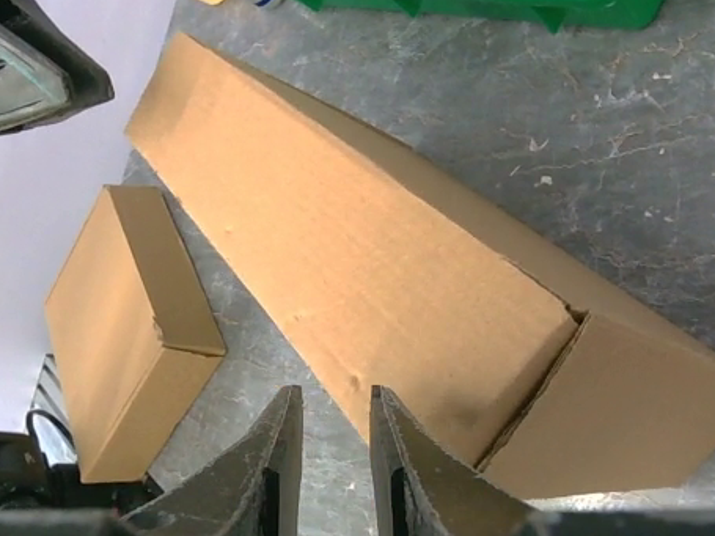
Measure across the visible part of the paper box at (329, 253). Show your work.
Real size ≈ 31.0 cm
Endpoints: (131, 123), (678, 483)
Size in pixels = √((678 − 131)² + (483 − 123)²) = 655 px
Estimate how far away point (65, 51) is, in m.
0.285
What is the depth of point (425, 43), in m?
0.445
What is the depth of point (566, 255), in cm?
31.9
